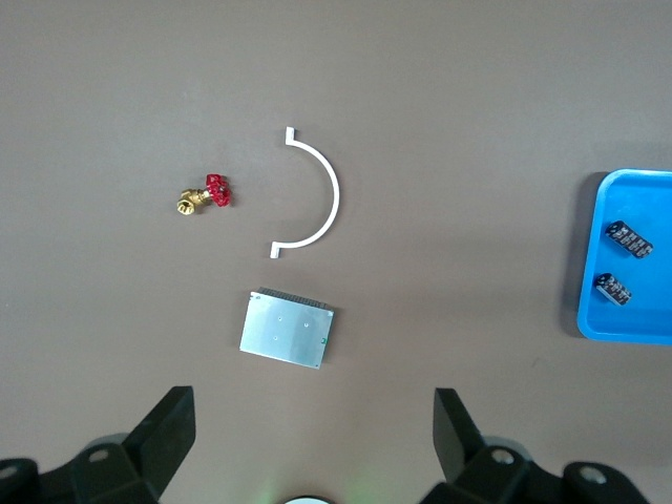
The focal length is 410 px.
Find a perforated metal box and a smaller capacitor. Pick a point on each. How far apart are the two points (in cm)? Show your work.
Perforated metal box: pixel (288, 326), depth ≈ 63.0 cm
Smaller capacitor: pixel (607, 284), depth ≈ 61.6 cm
Offset across the image ≈ 49.3 cm
Depth offset = 63.0 - 61.6 = 1.4 cm
Straight-line distance = √(offset across the image² + depth offset²) = √(49.3² + 1.4²) = 49.3 cm
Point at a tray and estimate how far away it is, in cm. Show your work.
Location: (633, 196)
Edge pixels: (624, 169), (624, 341)
Apparent span = 341 - 169 = 172 px
Actual span ≈ 26.3 cm
Distance = focal length · actual span / apparent span = 410 · 26.3 / 172 = 62.7 cm
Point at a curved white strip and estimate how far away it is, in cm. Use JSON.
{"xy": [276, 246], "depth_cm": 62.5}
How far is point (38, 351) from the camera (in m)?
0.687
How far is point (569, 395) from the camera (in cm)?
67.7
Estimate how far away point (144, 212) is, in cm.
64.4
